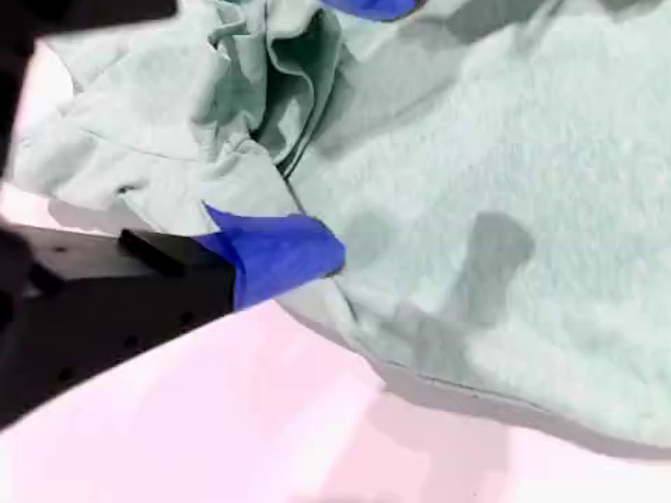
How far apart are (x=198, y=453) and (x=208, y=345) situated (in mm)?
35

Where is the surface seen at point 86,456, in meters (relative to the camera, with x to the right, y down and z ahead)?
(-0.082, 0.075, 0.211)

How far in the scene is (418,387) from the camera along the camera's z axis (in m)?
0.143

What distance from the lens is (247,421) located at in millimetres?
173

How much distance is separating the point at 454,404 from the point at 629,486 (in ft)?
0.131

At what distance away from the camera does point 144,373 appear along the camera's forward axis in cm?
20.8

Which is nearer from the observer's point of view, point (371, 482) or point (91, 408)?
point (371, 482)

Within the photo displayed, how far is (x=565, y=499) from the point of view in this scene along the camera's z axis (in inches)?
4.55

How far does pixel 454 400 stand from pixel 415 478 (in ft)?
0.070

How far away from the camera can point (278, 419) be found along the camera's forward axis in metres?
0.166

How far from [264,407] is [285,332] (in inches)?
0.92

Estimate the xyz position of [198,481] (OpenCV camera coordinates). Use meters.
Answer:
(-0.039, 0.072, 0.176)

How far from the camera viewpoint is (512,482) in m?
0.123

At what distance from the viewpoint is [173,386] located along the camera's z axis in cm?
19.7

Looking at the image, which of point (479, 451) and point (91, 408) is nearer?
point (479, 451)

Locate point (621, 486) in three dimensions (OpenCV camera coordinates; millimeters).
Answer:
(54, 49, 110)

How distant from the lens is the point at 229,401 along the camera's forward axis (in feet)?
0.591

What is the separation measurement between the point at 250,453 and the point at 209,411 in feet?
0.073

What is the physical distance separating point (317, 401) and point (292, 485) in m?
0.024

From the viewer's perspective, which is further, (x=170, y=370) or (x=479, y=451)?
(x=170, y=370)

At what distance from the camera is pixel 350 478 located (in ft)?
0.480
